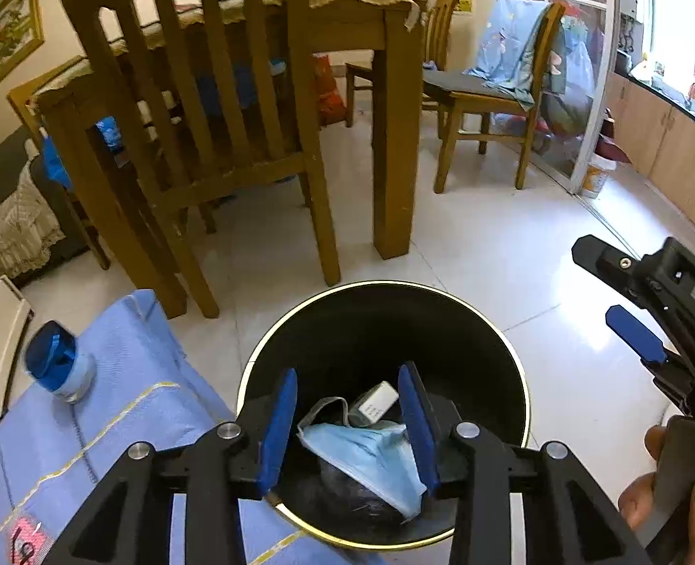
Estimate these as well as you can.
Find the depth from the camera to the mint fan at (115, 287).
I don't see a mint fan.
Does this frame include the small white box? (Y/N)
Y
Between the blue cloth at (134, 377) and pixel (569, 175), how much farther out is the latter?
1016 mm
